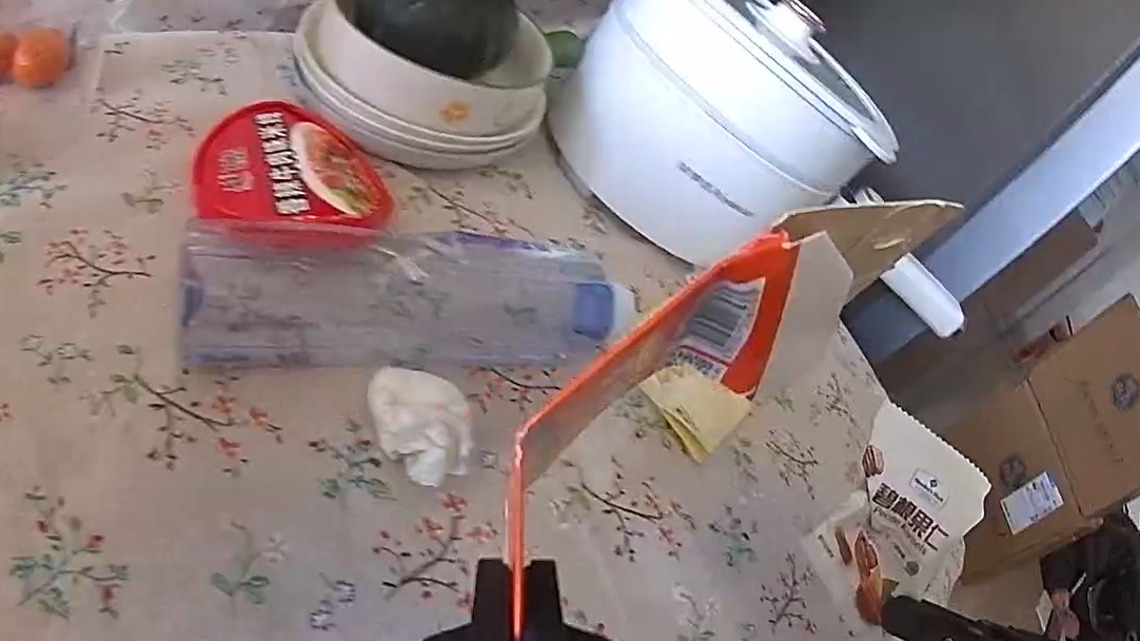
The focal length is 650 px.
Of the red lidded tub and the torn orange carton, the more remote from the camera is the red lidded tub.
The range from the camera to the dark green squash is 31.4 centimeters.
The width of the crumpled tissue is 4.1 centimeters.
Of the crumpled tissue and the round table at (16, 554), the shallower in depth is the round table.
